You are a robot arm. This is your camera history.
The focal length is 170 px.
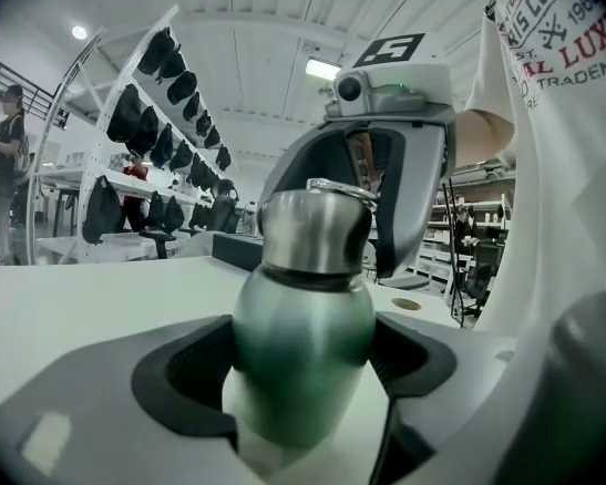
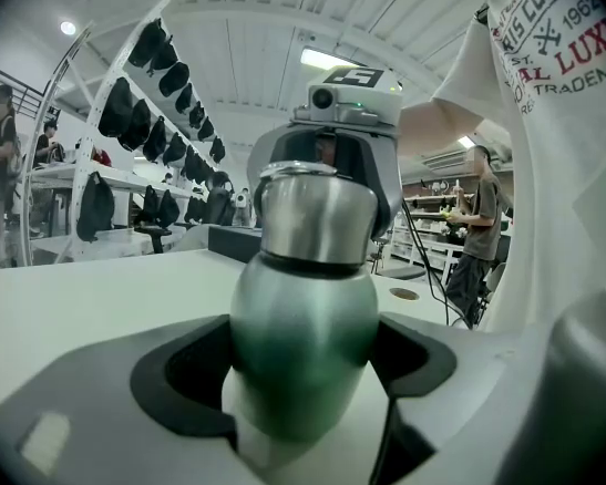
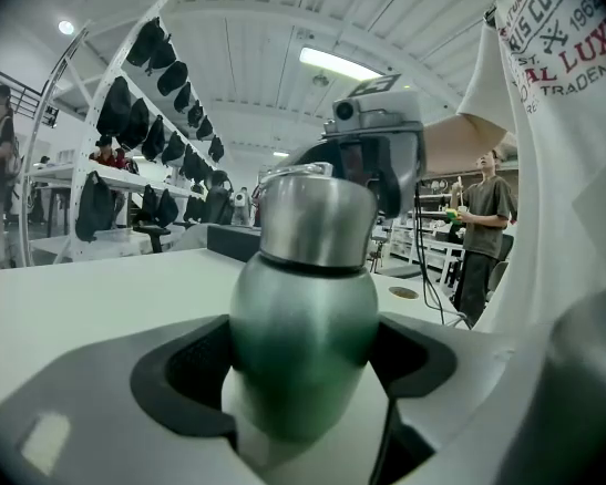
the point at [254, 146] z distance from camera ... 3.887 m
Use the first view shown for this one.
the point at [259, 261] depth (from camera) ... 0.374 m
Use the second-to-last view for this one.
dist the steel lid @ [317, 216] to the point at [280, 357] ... 0.069 m
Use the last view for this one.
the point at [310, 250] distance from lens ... 0.078 m
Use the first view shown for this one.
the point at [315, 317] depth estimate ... 0.067 m
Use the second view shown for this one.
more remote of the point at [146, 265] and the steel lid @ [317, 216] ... The point at [146, 265]
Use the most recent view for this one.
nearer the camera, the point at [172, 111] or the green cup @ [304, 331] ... The green cup @ [304, 331]
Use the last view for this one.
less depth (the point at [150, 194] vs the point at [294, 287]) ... The point at [294, 287]
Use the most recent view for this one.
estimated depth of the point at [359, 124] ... 0.139 m
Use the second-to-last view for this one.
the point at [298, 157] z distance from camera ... 0.139 m
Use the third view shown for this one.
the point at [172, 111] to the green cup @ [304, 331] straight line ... 1.627 m
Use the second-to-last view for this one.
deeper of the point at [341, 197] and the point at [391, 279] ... The point at [391, 279]
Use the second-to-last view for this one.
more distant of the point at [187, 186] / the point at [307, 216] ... The point at [187, 186]
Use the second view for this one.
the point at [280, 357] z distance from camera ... 0.072 m
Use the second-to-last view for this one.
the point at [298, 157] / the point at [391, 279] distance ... 0.370 m
